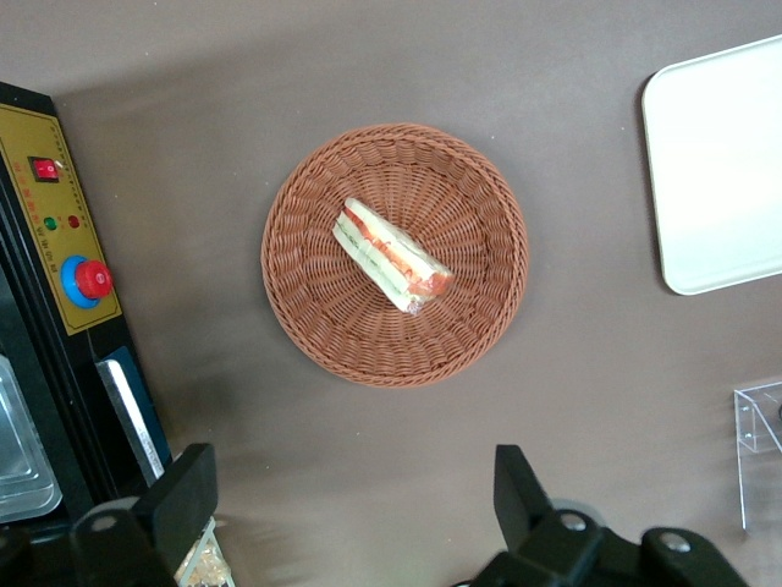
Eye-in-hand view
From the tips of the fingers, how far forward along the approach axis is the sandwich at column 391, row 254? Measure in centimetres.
About 32.1 cm, forward only.
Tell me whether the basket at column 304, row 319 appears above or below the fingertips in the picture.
In the picture, the basket at column 304, row 319 is above the fingertips.
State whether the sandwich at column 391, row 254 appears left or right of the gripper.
The answer is right.
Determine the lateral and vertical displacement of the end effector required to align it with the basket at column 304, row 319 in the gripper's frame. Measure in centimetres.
Move 9.1 cm to the left and 3.7 cm down.
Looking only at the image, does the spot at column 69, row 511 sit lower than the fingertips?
Yes.
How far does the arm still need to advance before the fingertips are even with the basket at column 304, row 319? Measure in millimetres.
394 mm.
